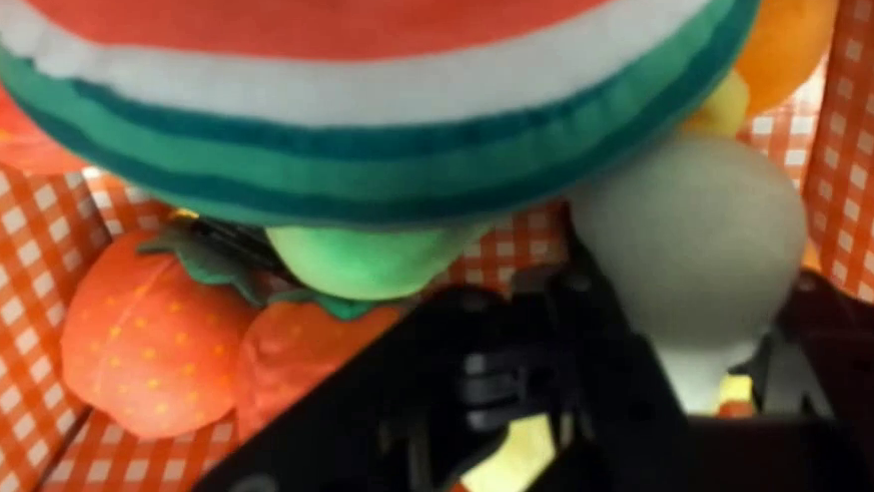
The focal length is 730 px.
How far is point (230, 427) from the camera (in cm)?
21.3
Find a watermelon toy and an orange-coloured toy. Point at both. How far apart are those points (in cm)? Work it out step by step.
Watermelon toy: at (390, 78), depth: about 10.0 cm
Orange-coloured toy: at (155, 327), depth: about 18.9 cm
Offset in the image plane: about 9.2 cm
Depth offset = 18.9 - 10.0 = 8.9 cm
Distance = sqrt(offset in the image plane^2 + depth offset^2) = sqrt(9.2^2 + 8.9^2) = 12.8 cm
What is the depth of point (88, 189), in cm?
21.3
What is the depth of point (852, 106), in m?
0.194
